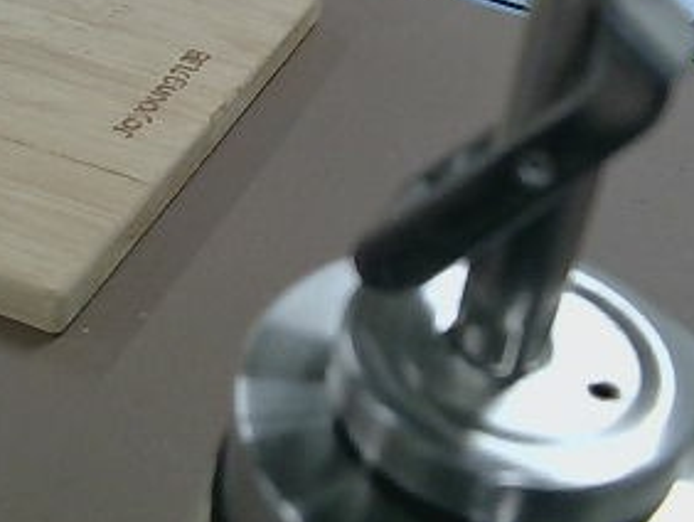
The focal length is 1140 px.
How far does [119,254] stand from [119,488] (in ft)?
0.296

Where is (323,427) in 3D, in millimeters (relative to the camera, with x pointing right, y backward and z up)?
(-4, -185, -27)

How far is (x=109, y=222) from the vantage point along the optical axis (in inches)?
14.05

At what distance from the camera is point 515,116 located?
154 mm

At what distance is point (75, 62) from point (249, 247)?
11.2cm

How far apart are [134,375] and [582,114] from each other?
214mm

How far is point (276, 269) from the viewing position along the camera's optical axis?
1.235ft

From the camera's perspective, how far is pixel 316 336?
0.200 m

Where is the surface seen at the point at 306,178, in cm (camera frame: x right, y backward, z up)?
(-1.5, -42.1, 3.1)

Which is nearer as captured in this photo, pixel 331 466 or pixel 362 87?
pixel 331 466

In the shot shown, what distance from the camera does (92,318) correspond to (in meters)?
0.346

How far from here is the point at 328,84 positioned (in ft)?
1.562

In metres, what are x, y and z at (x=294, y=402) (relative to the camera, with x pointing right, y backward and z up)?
(-0.009, -0.189, -0.023)

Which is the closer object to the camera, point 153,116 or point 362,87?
point 153,116

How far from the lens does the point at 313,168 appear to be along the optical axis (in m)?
0.426

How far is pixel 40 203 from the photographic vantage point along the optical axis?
0.360 metres

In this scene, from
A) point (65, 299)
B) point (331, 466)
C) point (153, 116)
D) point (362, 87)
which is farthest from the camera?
point (362, 87)

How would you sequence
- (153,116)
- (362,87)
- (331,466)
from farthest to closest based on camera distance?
(362,87), (153,116), (331,466)

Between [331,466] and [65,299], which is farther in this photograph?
[65,299]

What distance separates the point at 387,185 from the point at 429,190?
263 mm

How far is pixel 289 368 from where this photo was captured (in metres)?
0.196

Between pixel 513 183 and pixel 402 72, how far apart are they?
1.134ft

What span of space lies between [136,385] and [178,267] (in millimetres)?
55
